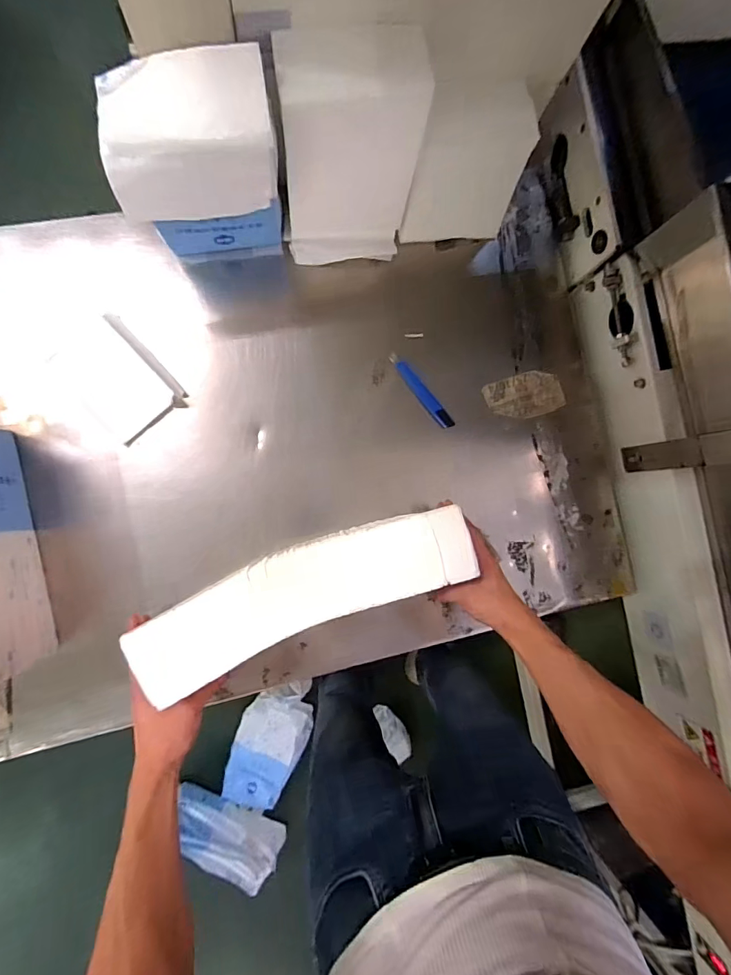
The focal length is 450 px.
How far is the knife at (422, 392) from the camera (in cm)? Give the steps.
Opposite edges: (392, 355), (450, 428)
Physical size across the line of sight: about 14.7 cm
Apparent size = sqrt((450 - 392)^2 + (428 - 355)^2) = 93 px
Depth = focal length * physical size / apparent size = 450 * 14.7 / 93 = 71.1 cm
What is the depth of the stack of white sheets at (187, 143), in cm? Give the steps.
Opposite edges: (97, 134), (275, 134)
Physical size across the line of sight: about 18.0 cm
Apparent size = 275 - 97 = 178 px
Depth = focal length * physical size / apparent size = 450 * 18.0 / 178 = 45.5 cm
